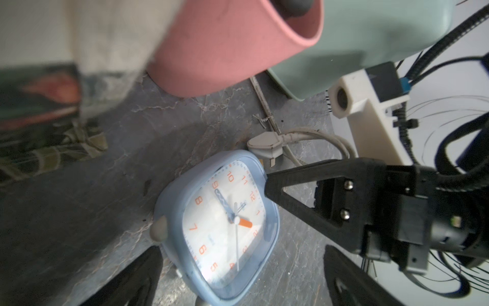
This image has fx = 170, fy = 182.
How far is the light blue square alarm clock at <216, 225> from the end effector fingertips in metres? Answer: 0.034 m
